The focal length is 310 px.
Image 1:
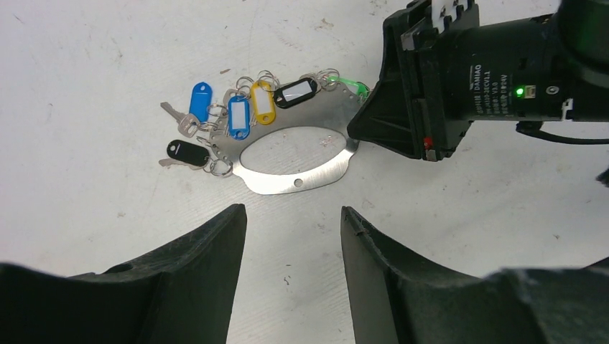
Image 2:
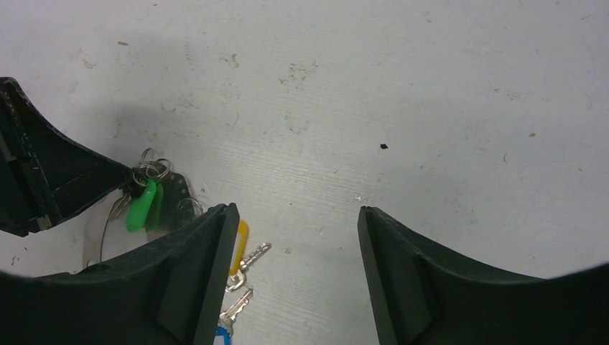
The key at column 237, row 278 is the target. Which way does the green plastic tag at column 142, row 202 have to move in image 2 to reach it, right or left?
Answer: right
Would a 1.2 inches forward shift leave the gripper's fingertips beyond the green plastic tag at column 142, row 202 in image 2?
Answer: nope
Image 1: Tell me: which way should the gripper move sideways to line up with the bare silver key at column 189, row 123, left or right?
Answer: left
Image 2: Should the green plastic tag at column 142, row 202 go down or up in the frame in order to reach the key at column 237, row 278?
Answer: down
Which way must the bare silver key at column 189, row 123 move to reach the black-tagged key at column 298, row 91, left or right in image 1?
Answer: right
